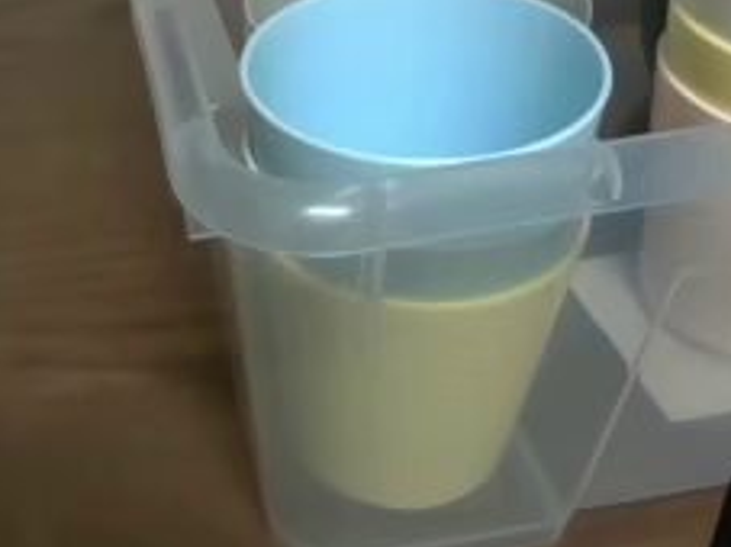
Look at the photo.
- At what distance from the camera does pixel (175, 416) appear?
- Roughly 31.7 centimetres
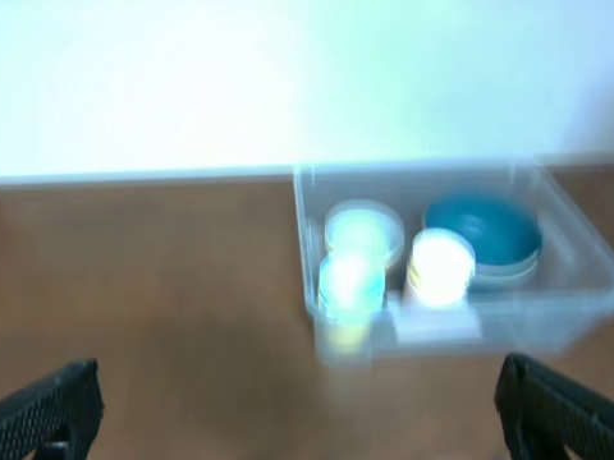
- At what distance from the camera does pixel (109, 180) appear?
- Roughly 82.0 centimetres
